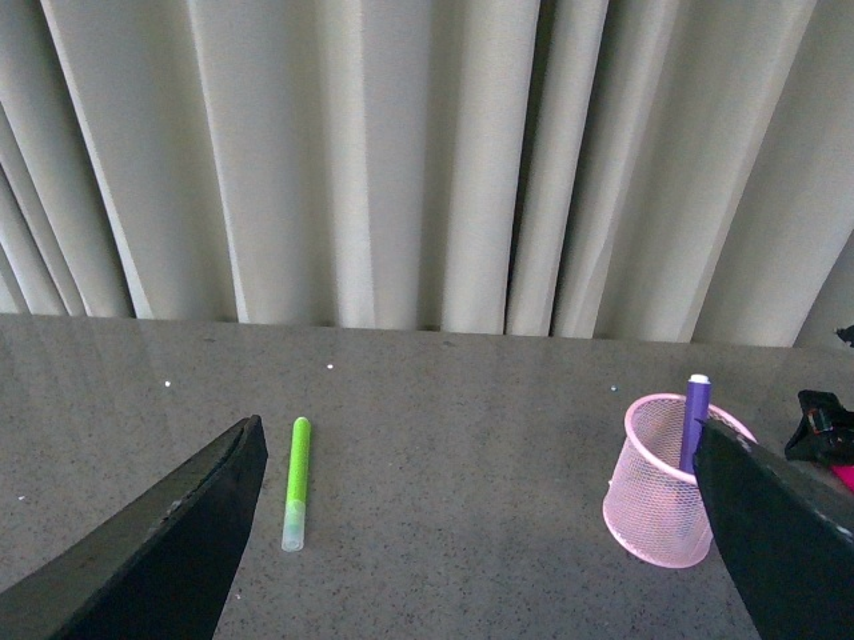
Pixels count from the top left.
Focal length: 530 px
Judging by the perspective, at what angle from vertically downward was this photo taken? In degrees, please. roughly 60°
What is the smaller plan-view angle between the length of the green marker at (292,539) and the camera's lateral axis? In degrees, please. roughly 83°
